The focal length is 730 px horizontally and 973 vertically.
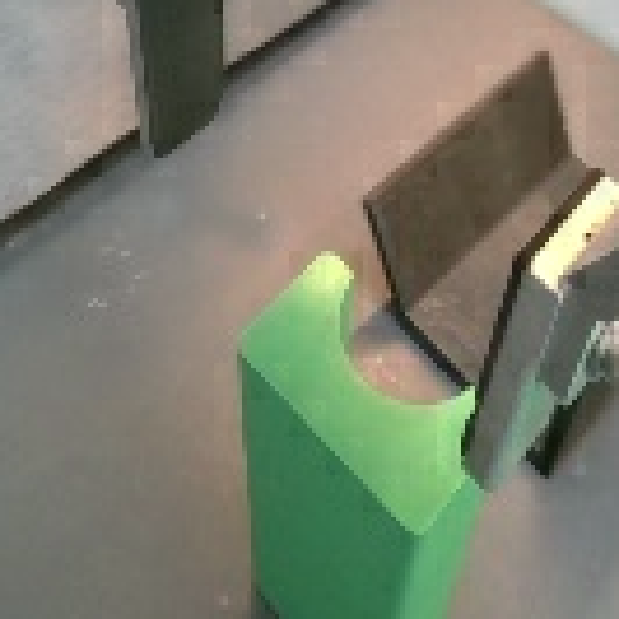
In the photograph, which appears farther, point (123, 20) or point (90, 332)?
point (123, 20)

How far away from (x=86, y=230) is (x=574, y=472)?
0.228 meters

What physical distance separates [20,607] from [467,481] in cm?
16.8

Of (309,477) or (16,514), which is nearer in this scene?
(309,477)

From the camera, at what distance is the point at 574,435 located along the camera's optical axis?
279mm

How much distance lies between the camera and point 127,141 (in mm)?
374

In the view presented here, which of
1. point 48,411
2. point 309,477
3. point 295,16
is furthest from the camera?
point 295,16

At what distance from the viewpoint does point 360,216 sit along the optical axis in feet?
1.155

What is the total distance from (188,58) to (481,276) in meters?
0.195

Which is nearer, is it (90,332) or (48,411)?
(48,411)

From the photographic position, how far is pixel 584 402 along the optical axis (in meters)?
0.262

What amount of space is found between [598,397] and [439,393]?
0.060 meters

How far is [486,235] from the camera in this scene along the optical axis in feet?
1.105

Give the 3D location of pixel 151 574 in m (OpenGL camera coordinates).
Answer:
(-0.057, -0.072, -0.256)

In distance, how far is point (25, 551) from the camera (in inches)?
10.17

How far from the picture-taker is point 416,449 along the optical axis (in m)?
0.168

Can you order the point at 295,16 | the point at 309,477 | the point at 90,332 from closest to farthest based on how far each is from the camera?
the point at 309,477 → the point at 90,332 → the point at 295,16

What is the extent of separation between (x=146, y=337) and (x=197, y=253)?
0.042 m

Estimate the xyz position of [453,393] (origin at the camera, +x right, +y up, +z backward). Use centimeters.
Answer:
(5.9, -2.6, -30.2)

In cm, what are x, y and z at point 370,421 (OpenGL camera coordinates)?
(1.4, -2.0, -17.1)

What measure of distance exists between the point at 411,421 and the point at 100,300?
0.624 feet

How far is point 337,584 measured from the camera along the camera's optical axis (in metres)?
0.200

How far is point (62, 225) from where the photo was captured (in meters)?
0.343
